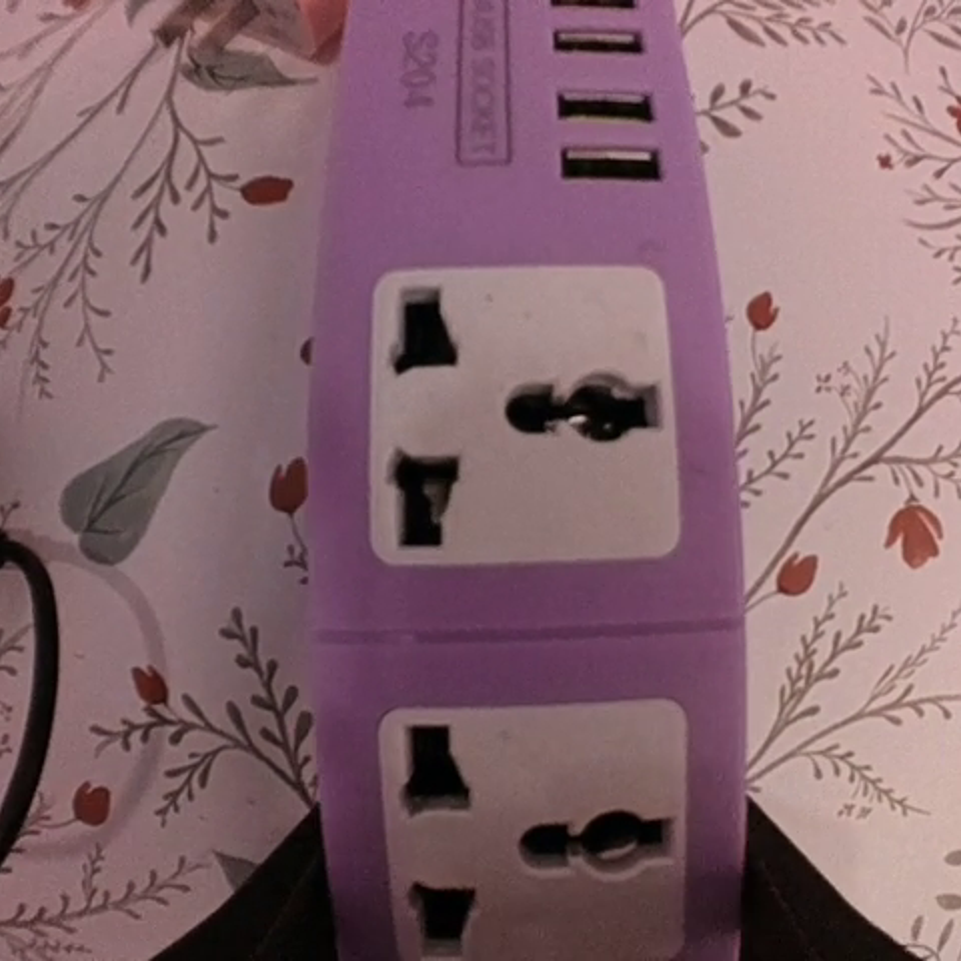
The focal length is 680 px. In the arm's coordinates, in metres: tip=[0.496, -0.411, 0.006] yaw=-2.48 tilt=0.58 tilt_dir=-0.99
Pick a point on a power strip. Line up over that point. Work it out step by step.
Power strip: at (529, 635)
Where the gripper would land: (536, 824)
Offset right in the image ~ -0.002 m
Offset up in the image ~ 0.032 m
Image right, in the arm's axes = (cos(yaw), sin(yaw)) = (cos(-2.48), sin(-2.48)) = (-0.789, -0.614)
Image up, in the arm's axes = (-sin(yaw), cos(yaw)) = (0.614, -0.789)
Move = offset right * image right + offset up * image up = -0.002 * (-0.789, -0.614) + 0.032 * (0.614, -0.789) = (0.021, -0.024) m
New position = tip + move = (0.496, -0.411) + (0.021, -0.024) = (0.517, -0.435) m
Distance to move = sqrt(0.021**2 + (-0.024)**2) = 0.032 m
Lined up already (within 0.02 m)? 0.032 >= 0.02, so no
